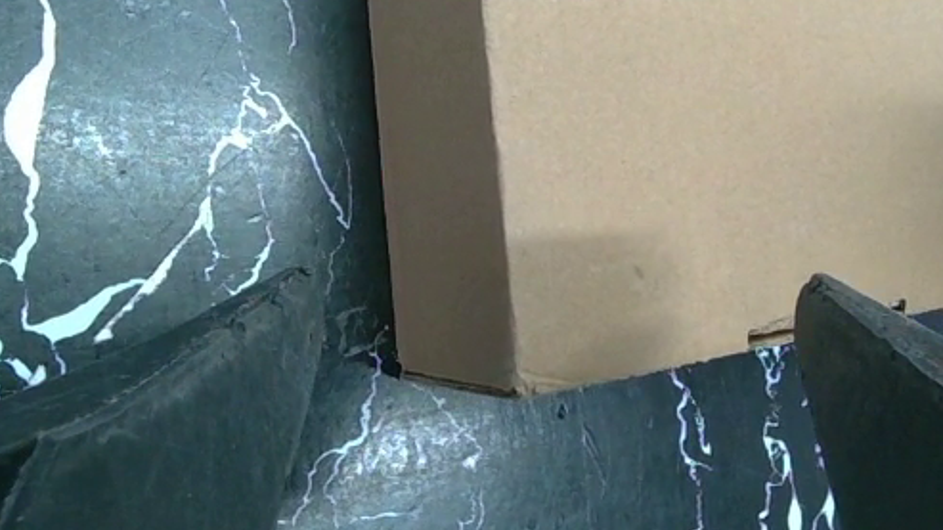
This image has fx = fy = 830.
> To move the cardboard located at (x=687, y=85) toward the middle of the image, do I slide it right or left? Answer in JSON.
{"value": "left"}
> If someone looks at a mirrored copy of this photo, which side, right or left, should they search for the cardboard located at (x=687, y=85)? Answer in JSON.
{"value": "left"}
